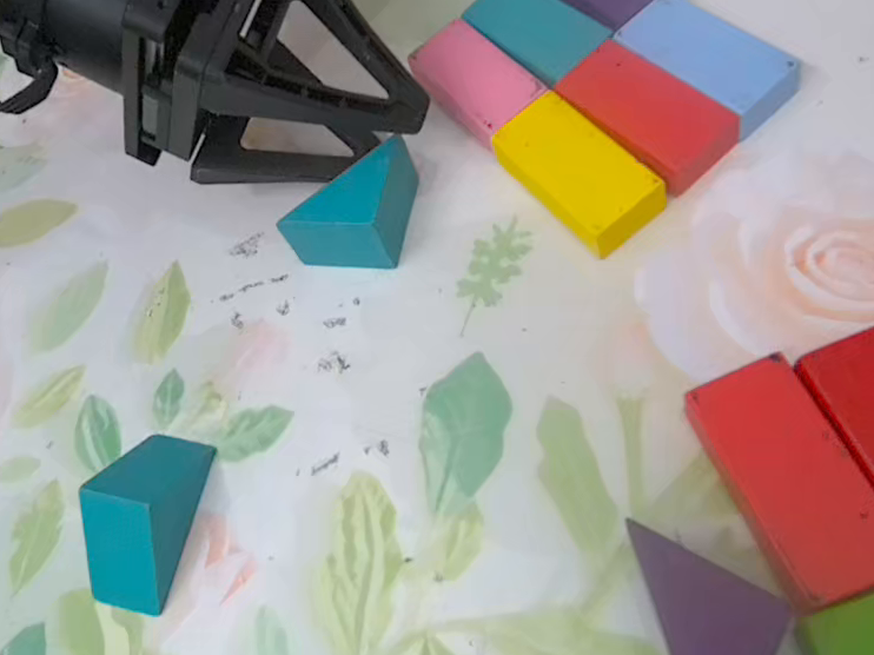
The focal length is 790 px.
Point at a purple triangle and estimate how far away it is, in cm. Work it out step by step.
Position in the image: (727, 626)
Endpoints: (670, 652), (790, 611)
Apparent span = √((790 - 670)² + (652 - 611)²) = 127 px
True span ≈ 2.9 cm
Distance = focal length · true span / apparent span = 790 · 2.9 / 127 = 18.0 cm
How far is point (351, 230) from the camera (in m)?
0.290
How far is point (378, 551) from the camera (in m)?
0.254
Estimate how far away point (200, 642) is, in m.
0.260
